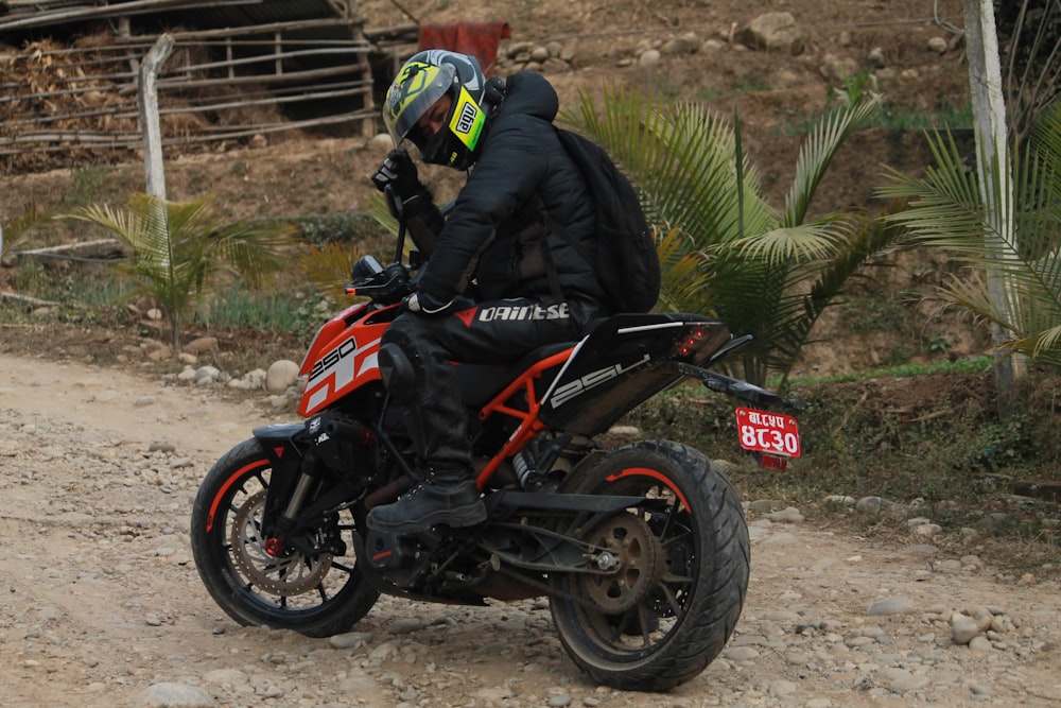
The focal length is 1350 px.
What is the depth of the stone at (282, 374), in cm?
1071.1
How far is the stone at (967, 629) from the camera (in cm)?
482.4
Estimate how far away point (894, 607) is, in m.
5.25
